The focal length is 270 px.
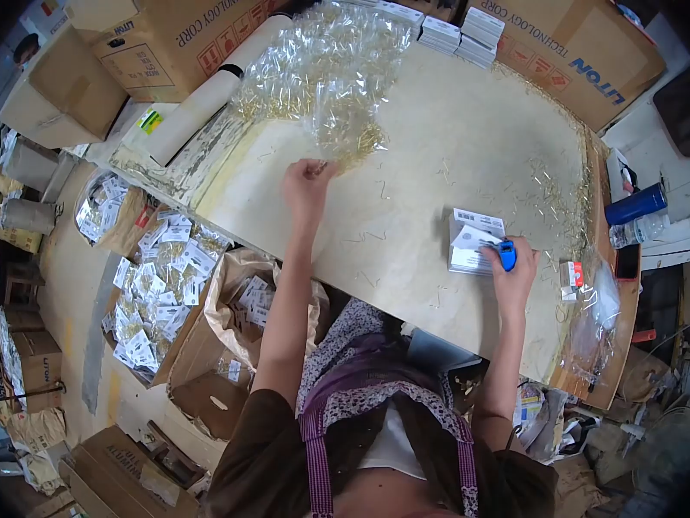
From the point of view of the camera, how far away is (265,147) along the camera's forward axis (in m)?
0.463

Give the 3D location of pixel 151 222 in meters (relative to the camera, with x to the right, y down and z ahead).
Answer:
(-0.635, -0.123, 0.694)

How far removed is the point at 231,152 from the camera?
1.515ft

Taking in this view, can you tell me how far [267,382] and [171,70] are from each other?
2.061 feet

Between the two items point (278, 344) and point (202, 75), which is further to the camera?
point (202, 75)

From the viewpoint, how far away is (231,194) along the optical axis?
0.447 m

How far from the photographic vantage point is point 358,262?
1.406ft

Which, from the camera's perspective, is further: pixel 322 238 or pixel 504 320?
pixel 322 238

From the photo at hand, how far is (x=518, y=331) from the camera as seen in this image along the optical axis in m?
0.325

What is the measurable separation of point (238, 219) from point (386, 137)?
314 mm

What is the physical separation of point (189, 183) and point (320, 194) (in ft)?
0.954

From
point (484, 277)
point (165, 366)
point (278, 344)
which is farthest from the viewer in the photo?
point (165, 366)

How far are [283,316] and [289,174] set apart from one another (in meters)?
0.209

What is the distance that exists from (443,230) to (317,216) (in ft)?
0.719

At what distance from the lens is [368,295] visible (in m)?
0.419

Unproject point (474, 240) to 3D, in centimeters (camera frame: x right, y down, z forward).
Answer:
(19.1, -2.8, 35.7)

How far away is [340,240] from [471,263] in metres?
0.220

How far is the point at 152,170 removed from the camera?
45.8 cm

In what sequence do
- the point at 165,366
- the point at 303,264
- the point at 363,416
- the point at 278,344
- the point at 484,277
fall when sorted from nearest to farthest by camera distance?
the point at 363,416
the point at 278,344
the point at 303,264
the point at 484,277
the point at 165,366

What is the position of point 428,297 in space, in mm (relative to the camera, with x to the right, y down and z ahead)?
(137, 63, 417)

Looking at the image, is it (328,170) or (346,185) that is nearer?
(328,170)

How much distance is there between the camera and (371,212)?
442 millimetres

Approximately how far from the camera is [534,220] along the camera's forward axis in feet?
1.459
